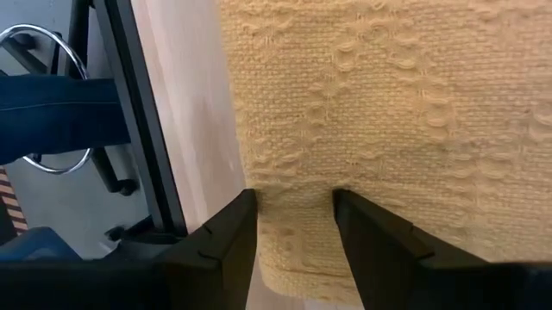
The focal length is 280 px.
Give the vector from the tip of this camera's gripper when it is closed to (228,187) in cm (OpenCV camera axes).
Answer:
(-3.1, -0.5, 0.9)

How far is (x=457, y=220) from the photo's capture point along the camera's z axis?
9.5 centimetres

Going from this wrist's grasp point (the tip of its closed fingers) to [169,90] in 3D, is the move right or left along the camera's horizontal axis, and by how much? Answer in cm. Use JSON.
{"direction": "left", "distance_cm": 5.3}

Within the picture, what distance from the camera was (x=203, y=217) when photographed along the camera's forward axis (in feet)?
0.421

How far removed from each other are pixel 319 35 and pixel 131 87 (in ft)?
0.264

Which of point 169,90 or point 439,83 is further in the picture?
point 169,90

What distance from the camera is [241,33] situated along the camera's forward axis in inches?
3.68

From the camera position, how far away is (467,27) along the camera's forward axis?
0.079m

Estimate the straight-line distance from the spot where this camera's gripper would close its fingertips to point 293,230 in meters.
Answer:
0.014

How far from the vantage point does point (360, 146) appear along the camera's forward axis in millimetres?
97

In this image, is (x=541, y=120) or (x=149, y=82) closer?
(x=541, y=120)

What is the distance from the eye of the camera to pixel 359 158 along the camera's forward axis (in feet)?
0.321

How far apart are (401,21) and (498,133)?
0.150 ft

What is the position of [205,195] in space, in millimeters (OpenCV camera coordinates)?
(-31, 18, 123)

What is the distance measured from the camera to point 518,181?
0.287ft

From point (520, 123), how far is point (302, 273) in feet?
0.308

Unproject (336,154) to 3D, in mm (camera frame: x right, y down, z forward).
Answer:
(22, 0, 100)

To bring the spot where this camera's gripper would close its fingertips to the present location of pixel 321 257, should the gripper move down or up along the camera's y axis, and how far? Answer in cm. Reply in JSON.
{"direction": "down", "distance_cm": 2.4}

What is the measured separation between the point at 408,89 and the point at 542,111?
0.037m

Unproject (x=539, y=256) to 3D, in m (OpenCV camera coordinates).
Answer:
(0.089, 0.034, 0.093)

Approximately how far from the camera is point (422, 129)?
0.089 m

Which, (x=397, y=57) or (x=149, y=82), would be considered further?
(x=149, y=82)

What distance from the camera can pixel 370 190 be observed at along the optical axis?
101 mm

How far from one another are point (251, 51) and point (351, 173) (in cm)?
5.6

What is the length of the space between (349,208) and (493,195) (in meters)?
0.048
